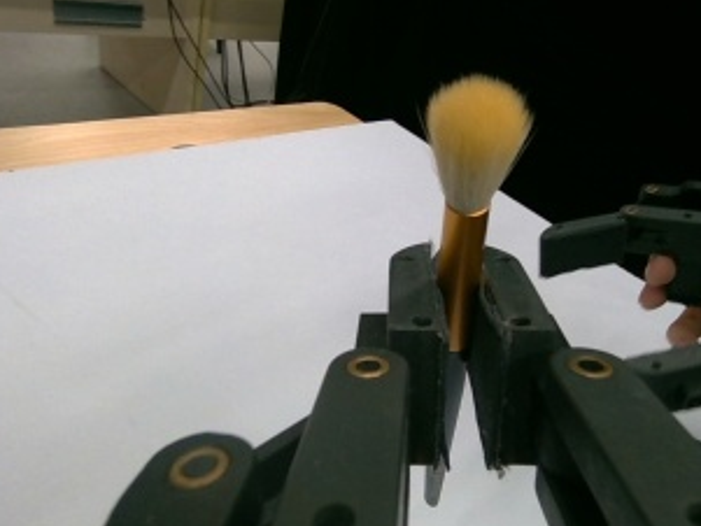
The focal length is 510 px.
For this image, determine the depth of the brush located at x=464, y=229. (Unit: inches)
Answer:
Estimated at 3.4 in.
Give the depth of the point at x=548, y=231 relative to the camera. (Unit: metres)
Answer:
It's about 0.225 m away.
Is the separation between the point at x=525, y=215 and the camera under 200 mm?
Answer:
no
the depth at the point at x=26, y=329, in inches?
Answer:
10.4 in, roughly.
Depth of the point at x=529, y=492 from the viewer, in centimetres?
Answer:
Roughly 25.4 cm.
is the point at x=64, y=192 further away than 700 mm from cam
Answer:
no
